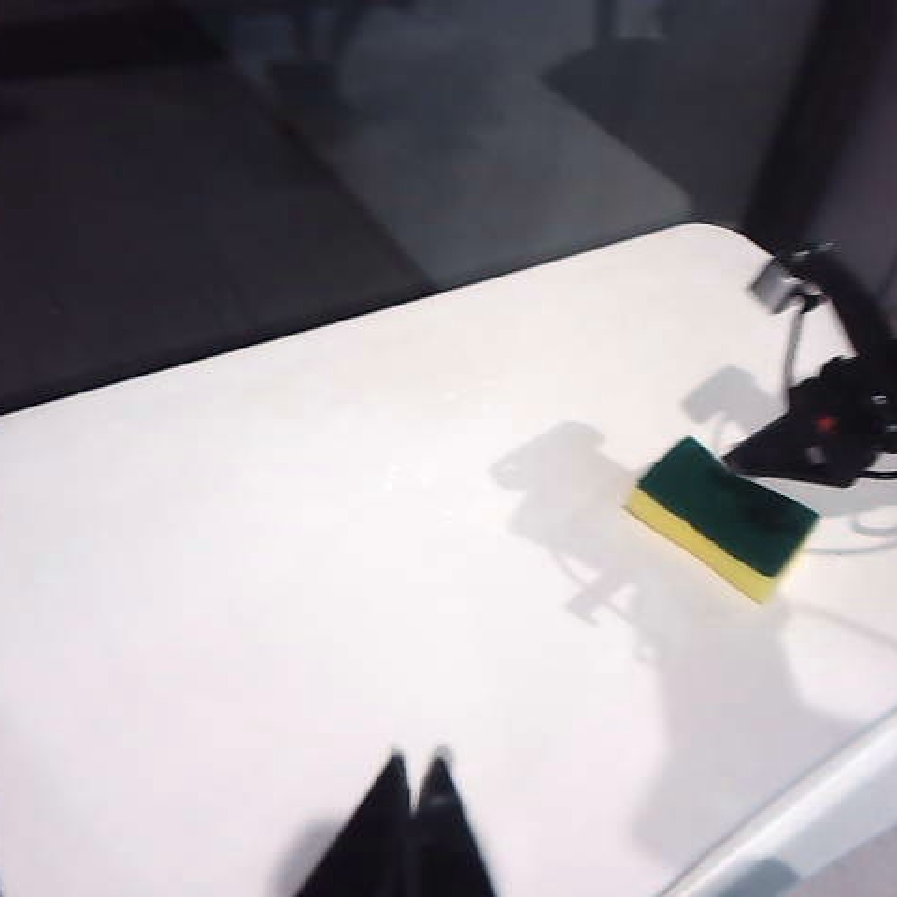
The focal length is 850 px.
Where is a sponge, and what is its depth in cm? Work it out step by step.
Pixel: (746, 531)
Edges: (653, 468), (789, 559)
Size in pixels = sqrt((789 - 653)**2 + (559 - 468)**2) = 164 px
Actual size ~ 10.2 cm
Distance from the camera = focal length * actual size / size in pixels = 850 * 10.2 / 164 = 52.9 cm
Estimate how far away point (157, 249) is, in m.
0.547
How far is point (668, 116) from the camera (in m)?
0.750
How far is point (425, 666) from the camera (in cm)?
46.4
